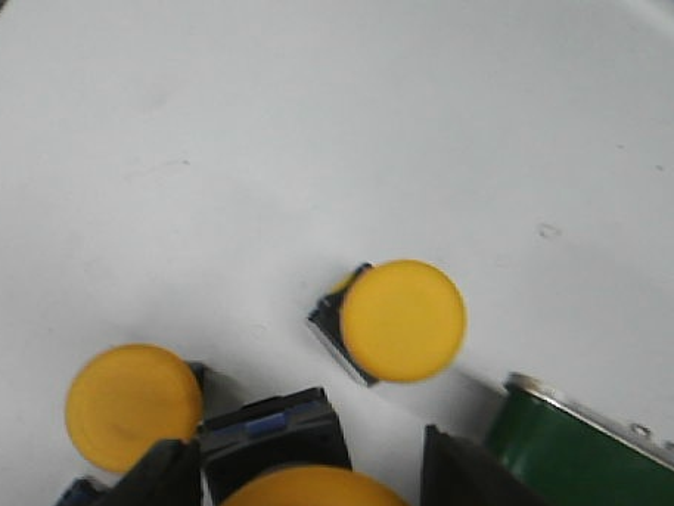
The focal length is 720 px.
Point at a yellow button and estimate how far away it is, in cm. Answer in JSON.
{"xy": [136, 397], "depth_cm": 20.7}
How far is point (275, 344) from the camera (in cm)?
28.7
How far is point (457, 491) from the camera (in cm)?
11.1
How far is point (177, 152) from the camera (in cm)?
28.7
